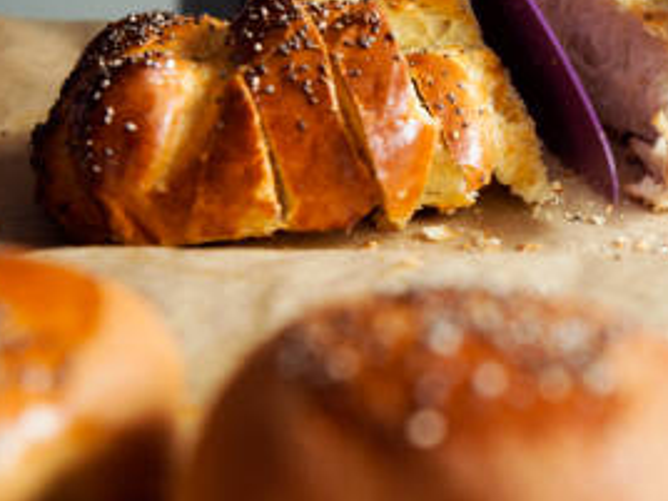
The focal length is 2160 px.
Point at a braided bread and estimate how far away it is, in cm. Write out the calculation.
Pixel: (287, 110)
Edge pixels: (33, 155), (507, 76)
Size in pixels = sqrt((507 - 33)^2 + (155 - 76)^2) = 481 px
Physical size: about 13.4 cm
Distance from the camera = focal length * physical size / size in pixels = 2160 * 13.4 / 481 = 60.2 cm
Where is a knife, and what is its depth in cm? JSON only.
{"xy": [502, 11], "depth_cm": 65.1}
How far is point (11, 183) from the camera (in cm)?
63.9
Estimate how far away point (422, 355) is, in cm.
42.1
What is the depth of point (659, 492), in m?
0.410
